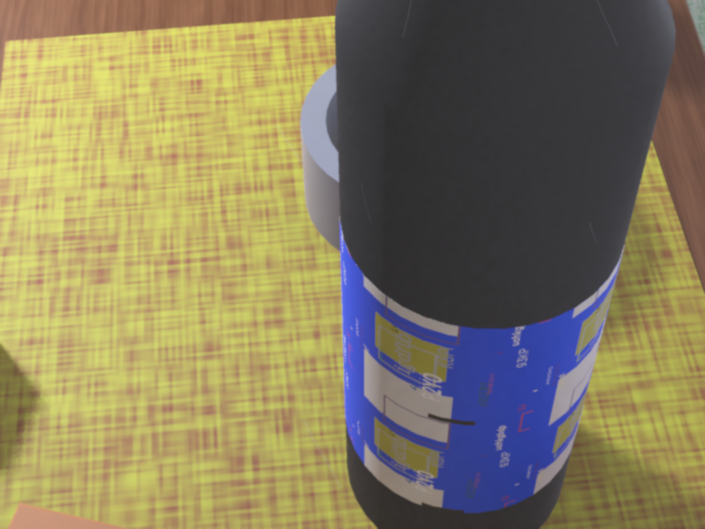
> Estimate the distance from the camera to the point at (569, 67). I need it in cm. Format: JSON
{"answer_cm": 29.3}
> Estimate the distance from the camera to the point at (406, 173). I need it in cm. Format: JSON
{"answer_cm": 31.9}
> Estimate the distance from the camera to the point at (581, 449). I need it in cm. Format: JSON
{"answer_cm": 51.1}
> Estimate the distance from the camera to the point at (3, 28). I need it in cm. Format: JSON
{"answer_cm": 67.3}
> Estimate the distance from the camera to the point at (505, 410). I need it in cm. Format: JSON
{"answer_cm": 39.6}
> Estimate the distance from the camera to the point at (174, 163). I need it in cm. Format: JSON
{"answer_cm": 61.0}
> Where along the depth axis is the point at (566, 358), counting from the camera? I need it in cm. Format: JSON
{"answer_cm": 38.6}
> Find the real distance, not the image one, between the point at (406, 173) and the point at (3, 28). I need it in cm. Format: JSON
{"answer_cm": 42.0}
